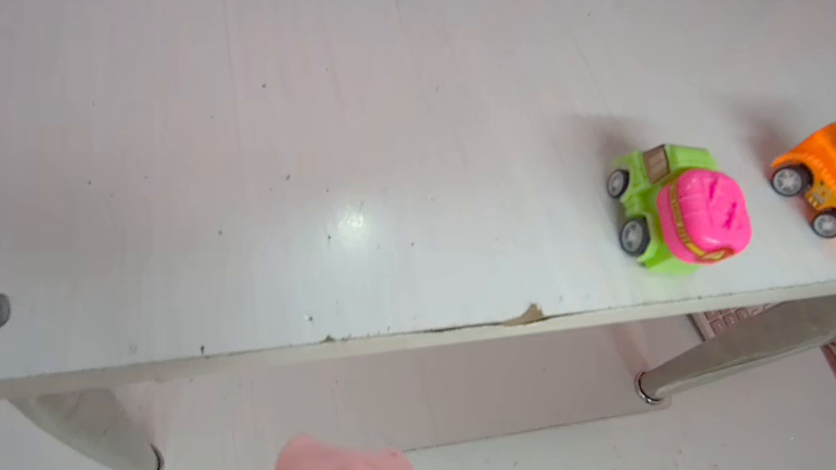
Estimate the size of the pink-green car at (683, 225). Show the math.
Actual size ≈ 4.4 cm
Edges: (663, 145), (694, 269)
Size in pixels = sqrt((694 - 663)^2 + (269 - 145)^2) = 128 px
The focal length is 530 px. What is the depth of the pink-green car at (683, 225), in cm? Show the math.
Distance = focal length * actual size / size in pixels = 530 * 4.4 / 128 = 18.2 cm
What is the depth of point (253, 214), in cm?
18.4
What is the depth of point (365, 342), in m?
0.175
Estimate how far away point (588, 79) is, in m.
0.250
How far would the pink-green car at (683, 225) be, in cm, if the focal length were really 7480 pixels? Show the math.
Distance = focal length * actual size / size in pixels = 7480 * 4.4 / 128 = 257.1 cm
